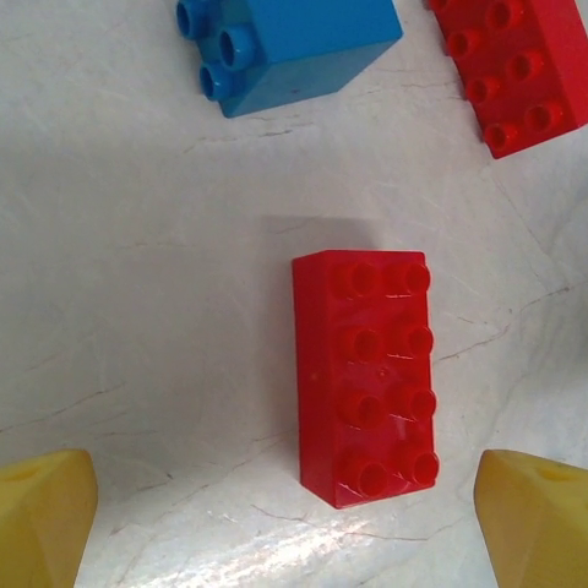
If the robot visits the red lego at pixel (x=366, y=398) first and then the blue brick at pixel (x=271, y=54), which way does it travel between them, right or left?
left
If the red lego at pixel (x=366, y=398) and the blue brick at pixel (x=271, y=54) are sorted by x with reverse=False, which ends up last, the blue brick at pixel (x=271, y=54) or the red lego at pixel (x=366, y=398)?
the red lego
